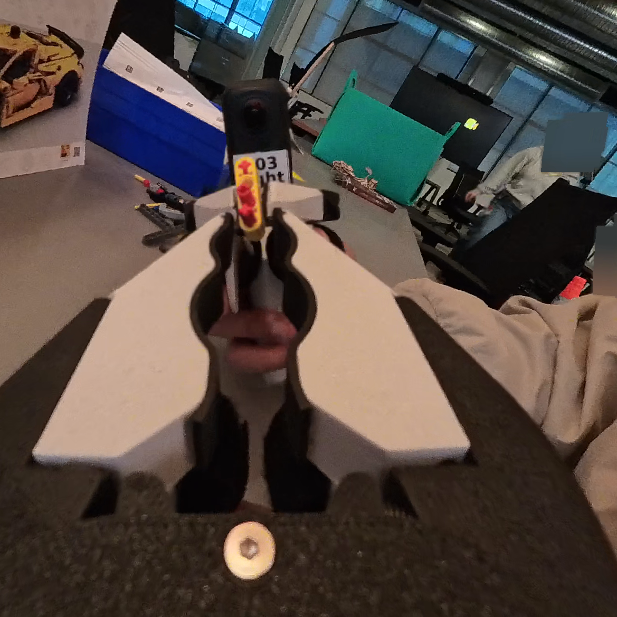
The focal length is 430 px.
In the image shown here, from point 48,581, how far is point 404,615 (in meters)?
0.039

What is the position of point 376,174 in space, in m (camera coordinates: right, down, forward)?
(0.228, -0.470, 1.462)

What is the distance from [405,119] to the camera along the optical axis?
4.520 ft

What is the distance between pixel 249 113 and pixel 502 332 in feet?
0.868

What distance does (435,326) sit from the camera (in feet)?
0.303

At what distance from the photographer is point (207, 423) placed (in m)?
0.072

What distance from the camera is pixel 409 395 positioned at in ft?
0.256

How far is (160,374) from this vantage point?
0.076m

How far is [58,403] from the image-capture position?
0.069 m

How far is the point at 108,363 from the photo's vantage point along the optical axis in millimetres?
76

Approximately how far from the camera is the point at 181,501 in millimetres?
221

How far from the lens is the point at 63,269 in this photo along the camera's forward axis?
0.306 metres

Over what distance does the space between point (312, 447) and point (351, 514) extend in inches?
0.66

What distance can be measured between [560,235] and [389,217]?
494 mm

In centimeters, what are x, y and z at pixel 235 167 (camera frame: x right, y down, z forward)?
(-2.6, -5.0, 14.2)

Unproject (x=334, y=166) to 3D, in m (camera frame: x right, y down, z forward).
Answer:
(0.079, -0.464, 1.340)
